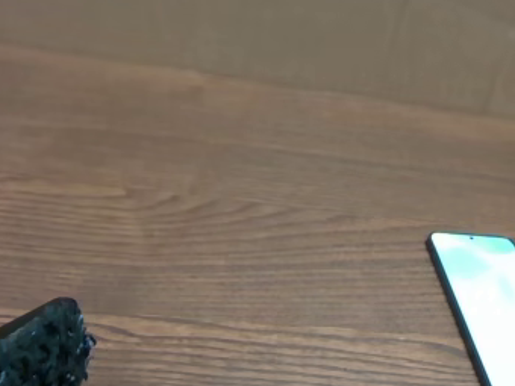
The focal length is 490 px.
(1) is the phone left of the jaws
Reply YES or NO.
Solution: NO
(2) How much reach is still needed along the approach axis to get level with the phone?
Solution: 186 mm
